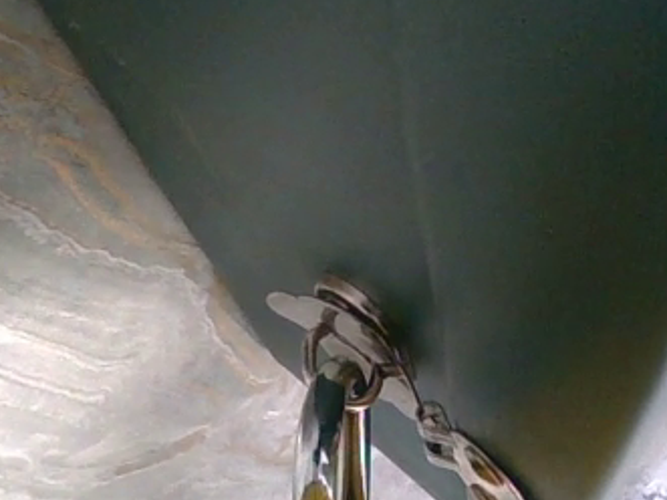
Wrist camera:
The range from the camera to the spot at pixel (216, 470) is 0.191 m.
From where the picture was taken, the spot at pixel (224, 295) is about 0.149 m away.
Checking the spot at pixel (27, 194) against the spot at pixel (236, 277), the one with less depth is the spot at pixel (27, 194).
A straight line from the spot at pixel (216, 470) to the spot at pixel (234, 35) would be 0.144 m long.
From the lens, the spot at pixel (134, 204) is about 0.117 m away.
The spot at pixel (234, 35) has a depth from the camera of 0.068 m.
